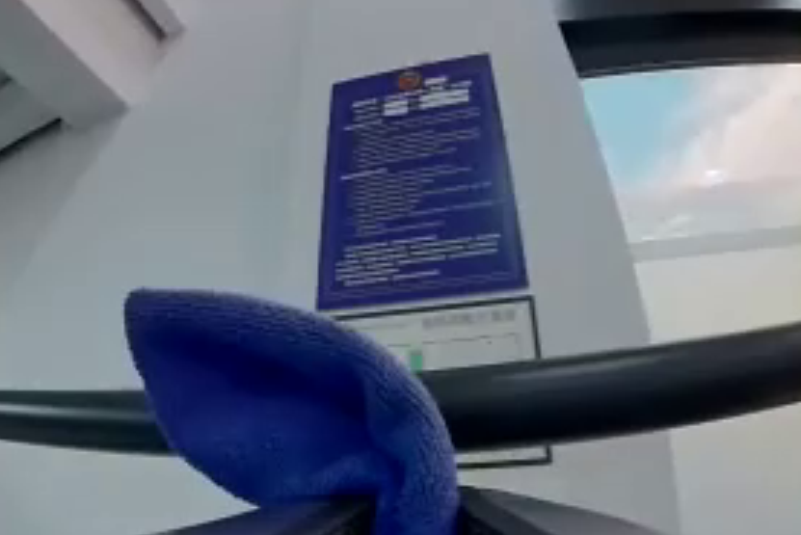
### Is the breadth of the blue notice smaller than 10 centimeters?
No

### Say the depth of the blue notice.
63.0 centimeters

